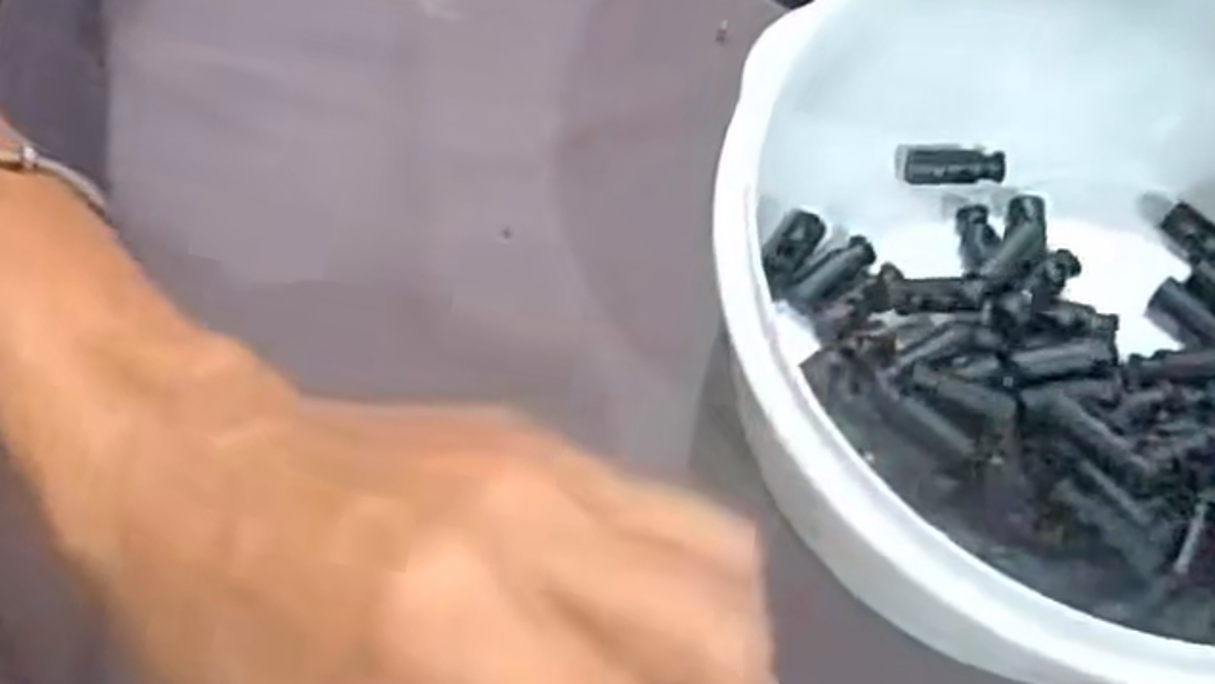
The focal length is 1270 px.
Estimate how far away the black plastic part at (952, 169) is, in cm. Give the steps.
Edges: (897, 166), (1006, 167)
True span: about 2.8 cm
Span in pixels = sqrt((1006 - 897)^2 + (167 - 166)^2) = 109 px
Depth = focal length * true span / span in pixels = 1270 * 2.8 / 109 = 32.6 cm
